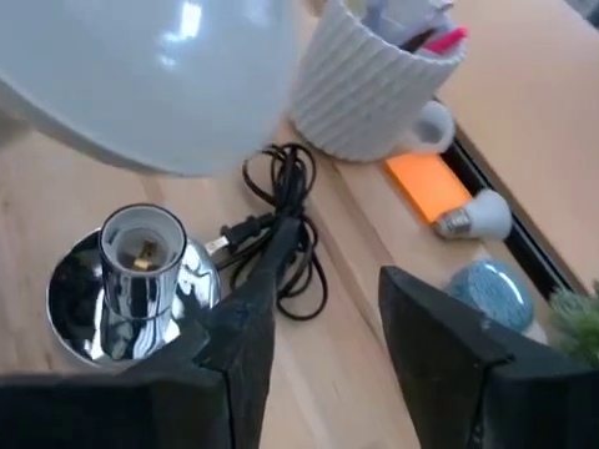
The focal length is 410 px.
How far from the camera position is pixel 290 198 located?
0.300 metres

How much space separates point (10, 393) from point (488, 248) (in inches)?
16.49

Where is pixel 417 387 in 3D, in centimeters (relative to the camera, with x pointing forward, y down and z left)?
(8.4, 3.4, -2.4)

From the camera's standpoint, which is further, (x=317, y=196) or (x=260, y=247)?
(x=317, y=196)

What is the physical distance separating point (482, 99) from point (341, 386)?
1.549 ft

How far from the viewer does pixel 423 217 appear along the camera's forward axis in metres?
0.382

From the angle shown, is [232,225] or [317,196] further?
[317,196]

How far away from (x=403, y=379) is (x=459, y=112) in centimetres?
50.6

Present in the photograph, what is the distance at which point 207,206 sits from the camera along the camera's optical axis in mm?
306

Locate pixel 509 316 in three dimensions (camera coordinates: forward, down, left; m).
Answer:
(0.301, 0.068, -0.156)

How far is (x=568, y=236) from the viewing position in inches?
18.16

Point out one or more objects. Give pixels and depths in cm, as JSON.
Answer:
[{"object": "chrome socket", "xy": [136, 277], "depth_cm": 19.1}]

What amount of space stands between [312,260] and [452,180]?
0.205 meters

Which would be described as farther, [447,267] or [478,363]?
[447,267]

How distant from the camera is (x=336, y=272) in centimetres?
31.6

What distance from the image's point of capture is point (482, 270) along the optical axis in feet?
1.052

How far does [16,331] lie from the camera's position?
0.218 m

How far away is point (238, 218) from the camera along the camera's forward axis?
0.311 metres
